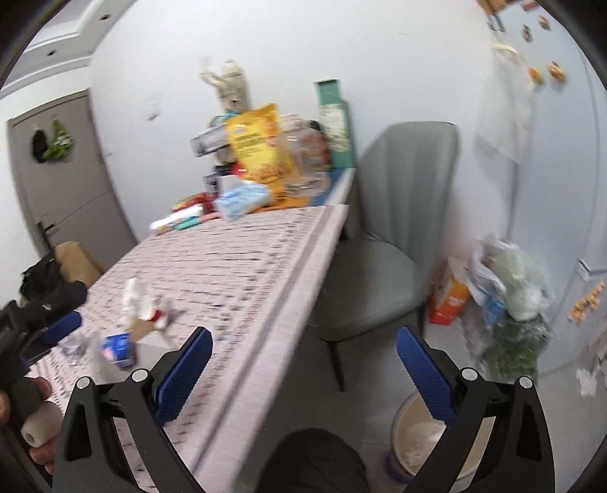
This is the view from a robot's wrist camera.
can see the grey chair:
Yes.
the spot at pixel [219, 80] depth:
68 centimeters.
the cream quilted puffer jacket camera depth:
Not in frame.
measured depth of the spot at pixel [238, 451]:
14 centimeters.
bin (x, y):
[414, 436]
